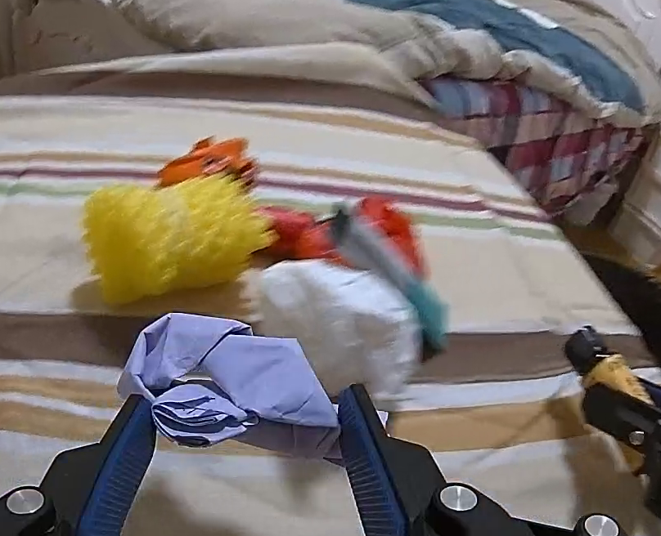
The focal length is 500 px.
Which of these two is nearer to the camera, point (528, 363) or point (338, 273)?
point (338, 273)

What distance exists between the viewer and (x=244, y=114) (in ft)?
1.252

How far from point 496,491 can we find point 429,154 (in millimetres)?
282

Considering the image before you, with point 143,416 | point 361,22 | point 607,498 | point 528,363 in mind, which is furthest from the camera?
point 361,22

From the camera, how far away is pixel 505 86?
769mm

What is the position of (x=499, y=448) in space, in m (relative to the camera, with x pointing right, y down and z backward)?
(0.075, 0.075, -0.198)

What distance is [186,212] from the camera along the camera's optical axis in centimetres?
19.4

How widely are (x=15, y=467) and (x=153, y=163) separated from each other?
21.6cm

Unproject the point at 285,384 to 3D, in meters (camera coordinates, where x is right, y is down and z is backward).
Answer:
(-0.011, 0.029, -0.122)

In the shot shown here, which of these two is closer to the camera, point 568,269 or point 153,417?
point 153,417

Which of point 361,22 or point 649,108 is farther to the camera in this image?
point 649,108

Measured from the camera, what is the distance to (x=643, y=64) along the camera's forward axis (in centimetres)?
149.5

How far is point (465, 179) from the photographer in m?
0.379

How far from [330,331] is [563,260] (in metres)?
0.236

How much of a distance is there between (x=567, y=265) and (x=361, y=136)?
189 millimetres

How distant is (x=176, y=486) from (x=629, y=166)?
2.056 meters

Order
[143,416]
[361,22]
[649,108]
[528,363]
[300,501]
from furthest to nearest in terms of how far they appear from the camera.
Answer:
1. [649,108]
2. [361,22]
3. [528,363]
4. [300,501]
5. [143,416]

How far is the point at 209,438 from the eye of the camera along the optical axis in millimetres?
110

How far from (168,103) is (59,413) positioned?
0.285m

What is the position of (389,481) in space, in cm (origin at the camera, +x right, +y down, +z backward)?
(1.2, 3.7, -8.3)

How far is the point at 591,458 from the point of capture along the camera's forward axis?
0.664 ft

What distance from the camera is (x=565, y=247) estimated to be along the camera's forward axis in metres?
0.341

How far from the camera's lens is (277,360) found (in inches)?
4.97
